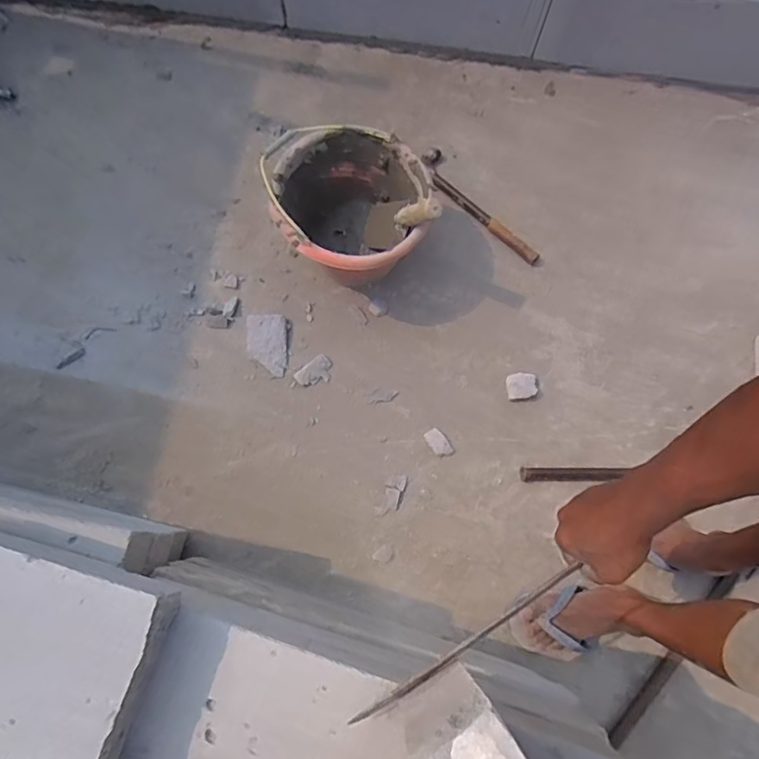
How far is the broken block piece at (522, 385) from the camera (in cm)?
102.8
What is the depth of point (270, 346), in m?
1.033
